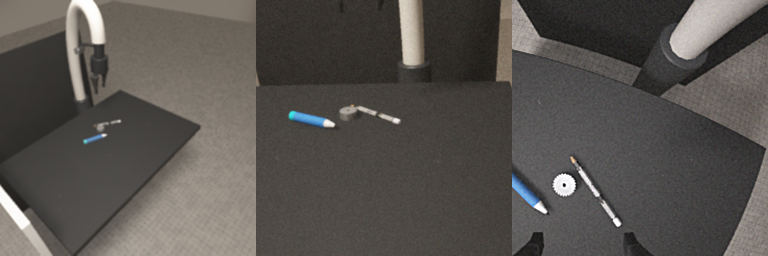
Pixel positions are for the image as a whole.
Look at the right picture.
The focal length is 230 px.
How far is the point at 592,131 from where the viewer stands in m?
0.363

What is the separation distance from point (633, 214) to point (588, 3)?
0.673 meters

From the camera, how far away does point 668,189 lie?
0.379 meters

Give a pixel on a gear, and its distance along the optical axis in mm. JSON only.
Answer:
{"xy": [563, 187], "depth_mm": 335}

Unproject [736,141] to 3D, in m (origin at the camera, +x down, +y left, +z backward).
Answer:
(0.020, -0.181, -0.406)

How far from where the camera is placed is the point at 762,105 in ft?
4.286

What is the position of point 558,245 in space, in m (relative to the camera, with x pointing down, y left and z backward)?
(0.203, 0.134, -0.342)

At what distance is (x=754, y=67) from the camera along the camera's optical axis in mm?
1312

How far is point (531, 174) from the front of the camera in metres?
0.341

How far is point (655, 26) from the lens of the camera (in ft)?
2.426

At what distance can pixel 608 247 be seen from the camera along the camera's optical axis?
1.171 feet

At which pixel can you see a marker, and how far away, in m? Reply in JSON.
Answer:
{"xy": [520, 187], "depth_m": 0.320}

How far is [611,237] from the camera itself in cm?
35.9

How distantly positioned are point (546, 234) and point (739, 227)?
1.268 meters

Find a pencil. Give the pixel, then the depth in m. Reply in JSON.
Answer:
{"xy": [595, 192], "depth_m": 0.350}
